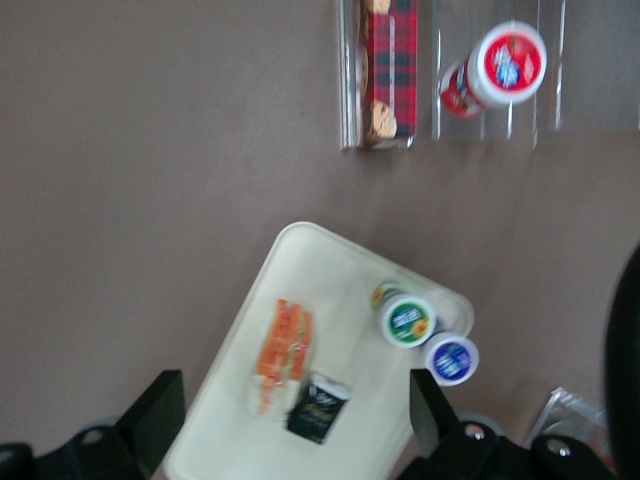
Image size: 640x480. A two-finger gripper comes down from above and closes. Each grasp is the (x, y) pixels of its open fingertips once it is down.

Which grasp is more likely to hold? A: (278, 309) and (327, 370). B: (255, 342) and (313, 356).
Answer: B

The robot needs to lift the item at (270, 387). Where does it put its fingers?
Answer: [[251, 347], [310, 370]]

